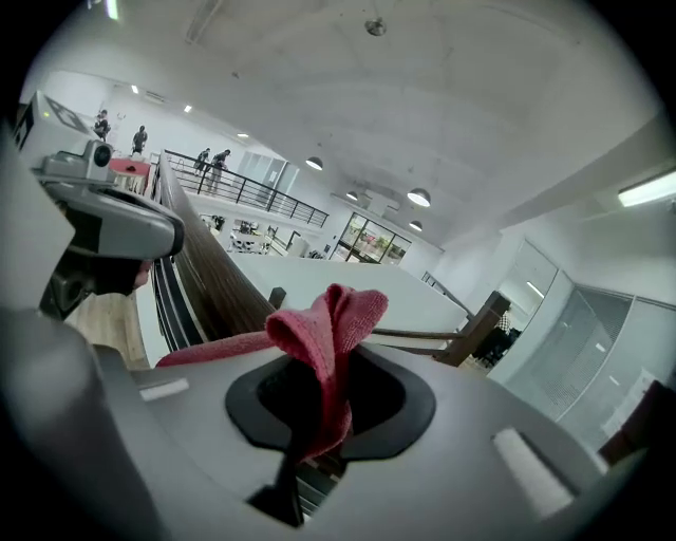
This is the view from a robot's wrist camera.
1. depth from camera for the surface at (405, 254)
263.5 in
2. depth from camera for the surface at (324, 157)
202.6 in
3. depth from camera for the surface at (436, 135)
88.7 in
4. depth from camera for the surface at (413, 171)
147.9 in
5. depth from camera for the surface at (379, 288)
57.7 in
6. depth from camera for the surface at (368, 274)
59.9 in
